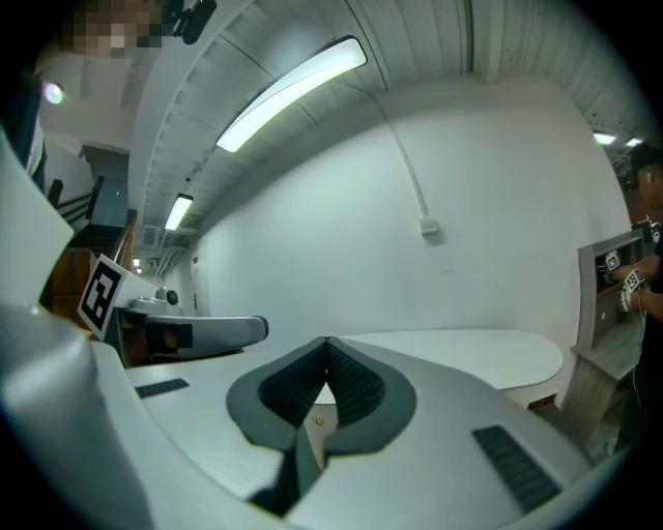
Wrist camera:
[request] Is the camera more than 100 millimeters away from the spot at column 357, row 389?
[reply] no
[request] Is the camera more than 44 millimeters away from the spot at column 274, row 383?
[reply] yes
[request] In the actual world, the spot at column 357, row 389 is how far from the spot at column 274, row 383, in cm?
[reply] roughly 4.3 centimeters
